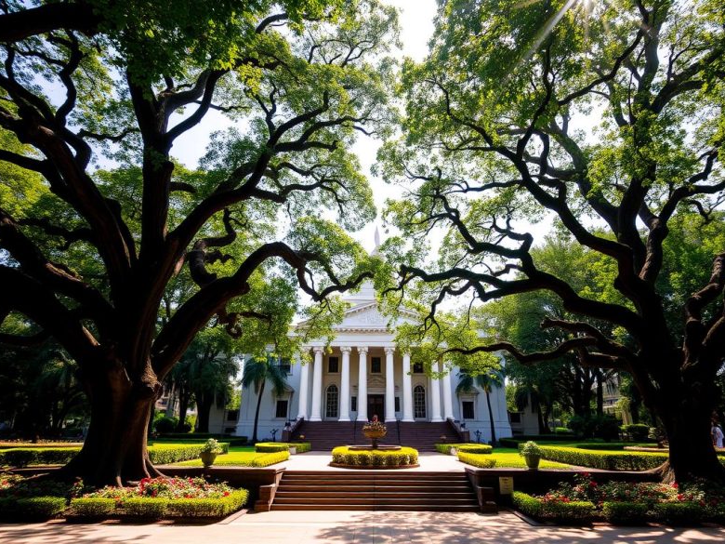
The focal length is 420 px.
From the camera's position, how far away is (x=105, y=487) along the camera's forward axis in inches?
348

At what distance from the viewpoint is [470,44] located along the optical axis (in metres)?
8.81

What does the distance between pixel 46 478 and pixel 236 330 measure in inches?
225

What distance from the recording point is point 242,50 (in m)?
7.26

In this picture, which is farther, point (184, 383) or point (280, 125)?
point (184, 383)

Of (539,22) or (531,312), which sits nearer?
(539,22)

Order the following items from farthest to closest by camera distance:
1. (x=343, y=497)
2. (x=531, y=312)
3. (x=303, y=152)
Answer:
(x=531, y=312), (x=303, y=152), (x=343, y=497)

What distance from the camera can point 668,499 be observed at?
8941 mm

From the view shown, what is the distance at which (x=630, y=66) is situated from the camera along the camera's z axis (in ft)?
34.5

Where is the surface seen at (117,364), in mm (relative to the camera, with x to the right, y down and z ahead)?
(-5207, 1956, 8894)

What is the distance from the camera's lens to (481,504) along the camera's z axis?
10286mm

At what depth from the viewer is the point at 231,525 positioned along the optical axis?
8330 millimetres

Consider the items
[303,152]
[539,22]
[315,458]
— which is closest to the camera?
[539,22]

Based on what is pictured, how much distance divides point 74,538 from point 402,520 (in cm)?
610

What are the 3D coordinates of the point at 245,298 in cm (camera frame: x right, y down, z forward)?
(-397, 92, 1421)

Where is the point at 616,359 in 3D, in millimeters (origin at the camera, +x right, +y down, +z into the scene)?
(7304, 2510, 11929)

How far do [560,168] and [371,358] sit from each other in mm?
29379

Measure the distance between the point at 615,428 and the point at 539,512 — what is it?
80.2 ft

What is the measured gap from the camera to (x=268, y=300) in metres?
14.4

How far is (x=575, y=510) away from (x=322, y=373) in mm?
31094

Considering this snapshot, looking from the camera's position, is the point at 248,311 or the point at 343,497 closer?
the point at 343,497

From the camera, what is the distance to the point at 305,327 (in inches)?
616

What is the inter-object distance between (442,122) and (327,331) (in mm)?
8347
